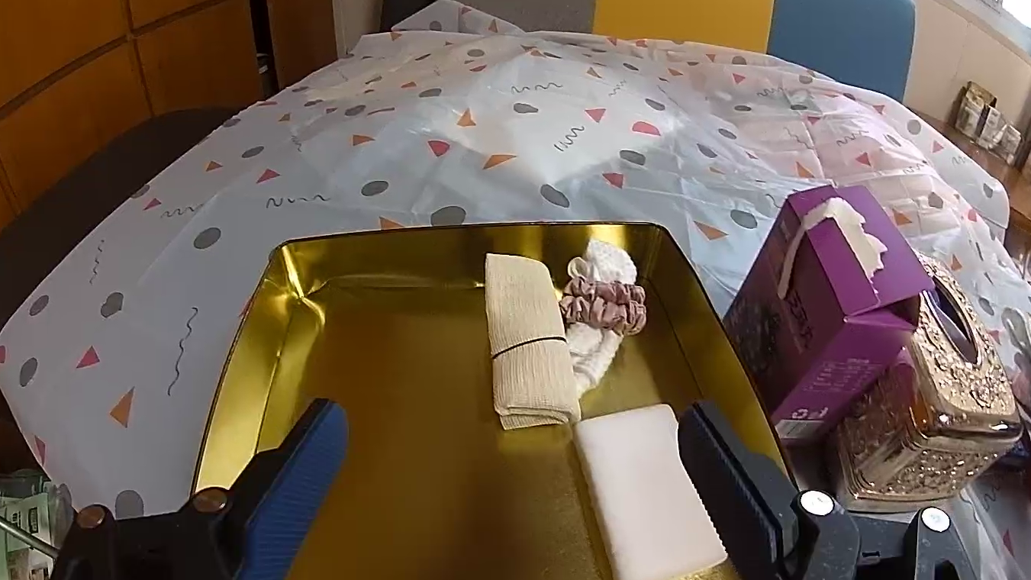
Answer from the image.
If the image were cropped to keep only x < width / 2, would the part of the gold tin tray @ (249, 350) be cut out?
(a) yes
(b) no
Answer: b
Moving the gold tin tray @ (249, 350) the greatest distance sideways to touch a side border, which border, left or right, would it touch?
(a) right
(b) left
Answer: a
